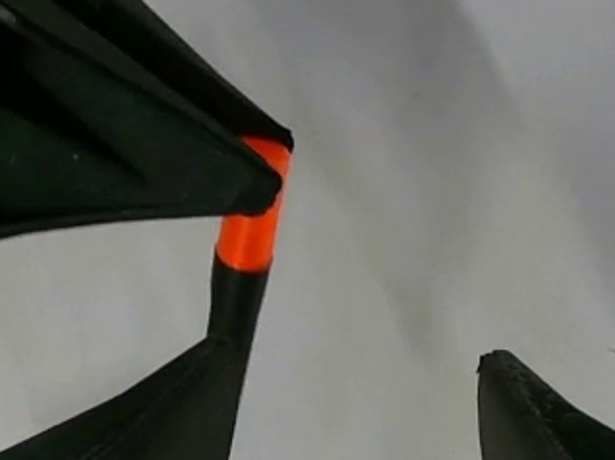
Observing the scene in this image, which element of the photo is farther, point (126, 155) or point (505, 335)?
point (505, 335)

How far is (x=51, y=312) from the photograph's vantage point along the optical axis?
0.579 m

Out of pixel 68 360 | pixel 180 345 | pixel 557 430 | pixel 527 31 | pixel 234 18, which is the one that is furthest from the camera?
pixel 68 360

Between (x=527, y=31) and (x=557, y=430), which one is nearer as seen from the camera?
(x=557, y=430)

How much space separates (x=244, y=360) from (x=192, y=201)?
54 mm

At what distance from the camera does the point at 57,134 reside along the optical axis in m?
0.198

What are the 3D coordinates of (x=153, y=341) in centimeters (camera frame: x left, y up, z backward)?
(9.6, -7.1, -48.9)

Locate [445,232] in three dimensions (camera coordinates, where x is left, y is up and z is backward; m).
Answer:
(-0.062, -0.001, -0.337)

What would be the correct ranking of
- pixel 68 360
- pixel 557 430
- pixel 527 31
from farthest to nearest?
pixel 68 360
pixel 527 31
pixel 557 430

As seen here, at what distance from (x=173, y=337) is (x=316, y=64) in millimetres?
191

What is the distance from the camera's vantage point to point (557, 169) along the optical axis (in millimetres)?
301

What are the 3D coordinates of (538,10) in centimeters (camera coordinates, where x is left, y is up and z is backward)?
(-9.5, 9.0, -30.8)

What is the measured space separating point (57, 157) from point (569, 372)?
0.207 meters

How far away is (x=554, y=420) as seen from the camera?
9.8 centimetres

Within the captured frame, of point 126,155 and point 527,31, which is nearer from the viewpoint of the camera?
point 126,155

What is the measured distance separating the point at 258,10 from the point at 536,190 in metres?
0.197

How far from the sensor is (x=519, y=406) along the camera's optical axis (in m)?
0.105

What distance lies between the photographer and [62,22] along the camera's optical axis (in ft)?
0.613

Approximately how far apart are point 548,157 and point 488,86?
0.043m

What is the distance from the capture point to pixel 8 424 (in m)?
0.624

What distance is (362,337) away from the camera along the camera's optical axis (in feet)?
1.211

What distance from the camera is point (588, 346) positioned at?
289 millimetres

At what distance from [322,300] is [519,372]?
27.0 cm
